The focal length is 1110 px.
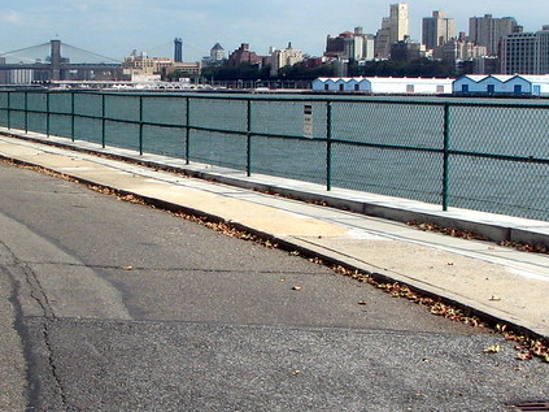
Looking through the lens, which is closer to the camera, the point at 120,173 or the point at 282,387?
the point at 282,387

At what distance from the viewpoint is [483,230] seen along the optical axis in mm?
13047

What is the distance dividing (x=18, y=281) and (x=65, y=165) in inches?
538

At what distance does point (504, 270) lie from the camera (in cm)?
1046

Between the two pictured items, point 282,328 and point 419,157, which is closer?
point 282,328

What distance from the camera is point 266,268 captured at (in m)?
10.8

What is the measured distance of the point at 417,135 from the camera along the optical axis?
46.7m

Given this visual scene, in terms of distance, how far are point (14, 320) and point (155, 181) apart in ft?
38.3

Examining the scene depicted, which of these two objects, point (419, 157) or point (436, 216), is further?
point (419, 157)

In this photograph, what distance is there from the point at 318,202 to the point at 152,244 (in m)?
5.00

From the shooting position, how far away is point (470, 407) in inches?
251

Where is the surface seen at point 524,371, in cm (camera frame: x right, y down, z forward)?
(158, 104, 720)

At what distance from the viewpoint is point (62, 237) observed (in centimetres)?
1239

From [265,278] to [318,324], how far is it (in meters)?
1.94

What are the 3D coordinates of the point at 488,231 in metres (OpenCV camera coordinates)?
(2.44, 0.30, 12.96)

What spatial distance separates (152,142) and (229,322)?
43.7m

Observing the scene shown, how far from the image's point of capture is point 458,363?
7.34 metres

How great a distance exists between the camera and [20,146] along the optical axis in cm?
3010

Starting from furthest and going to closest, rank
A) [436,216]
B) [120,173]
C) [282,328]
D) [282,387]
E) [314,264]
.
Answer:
[120,173] → [436,216] → [314,264] → [282,328] → [282,387]

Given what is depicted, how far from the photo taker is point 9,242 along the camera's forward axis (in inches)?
465

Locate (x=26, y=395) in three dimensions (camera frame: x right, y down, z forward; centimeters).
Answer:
(-138, 106, 612)

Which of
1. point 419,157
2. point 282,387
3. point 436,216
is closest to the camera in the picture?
point 282,387

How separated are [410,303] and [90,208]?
7276mm
